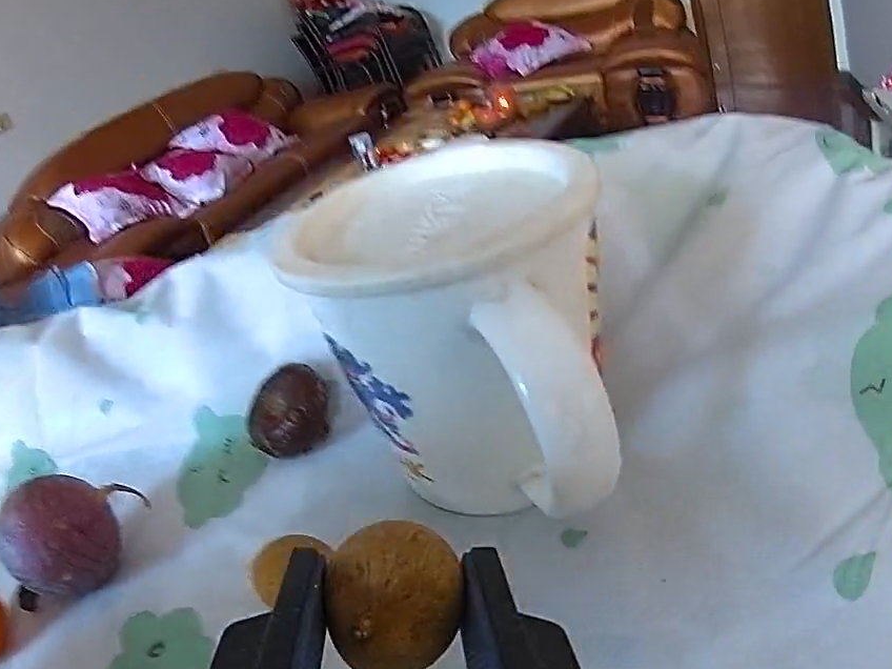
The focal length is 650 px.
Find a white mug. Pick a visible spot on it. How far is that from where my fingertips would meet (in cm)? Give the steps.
Where the fingertips would meet: at (393, 578), depth ≈ 12.9 cm
White mug: at (446, 271), depth ≈ 15.0 cm
Forward = object depth - fingertip depth = 15.0 - 12.9 = 2.1 cm
Right of the fingertips ≈ 1.3 cm
Down from the fingertips ≈ -6.7 cm
Distance = √(forward² + right² + down²) = √(2.1² + 1.3² + (-6.7)²) = 7.1 cm
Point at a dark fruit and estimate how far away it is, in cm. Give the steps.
Position in the image: (288, 409)
Edge pixels: (286, 365), (289, 457)
Apparent size = √((289 - 286)² + (457 - 365)²) = 92 px
Physical size ≈ 3.8 cm
Depth = focal length · physical size / apparent size = 650 · 3.8 / 92 = 26.8 cm
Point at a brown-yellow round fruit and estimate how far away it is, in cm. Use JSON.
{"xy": [393, 580], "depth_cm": 10.8}
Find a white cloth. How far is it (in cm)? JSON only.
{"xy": [733, 585], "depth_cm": 15.2}
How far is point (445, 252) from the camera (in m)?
0.158
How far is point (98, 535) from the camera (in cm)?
22.2
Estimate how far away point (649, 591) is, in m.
0.164
